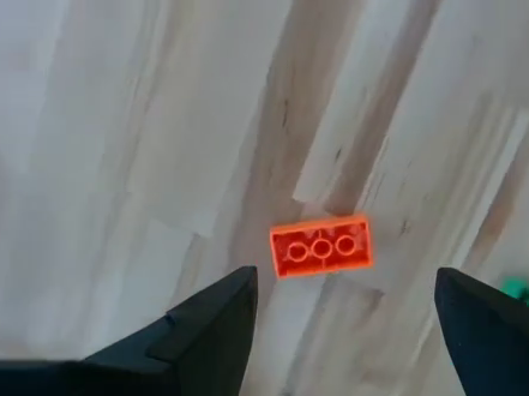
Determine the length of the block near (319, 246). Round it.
Somewhere around 0.07 m.
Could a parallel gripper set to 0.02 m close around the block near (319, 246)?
no
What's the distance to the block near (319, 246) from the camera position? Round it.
Maybe 0.26 m.
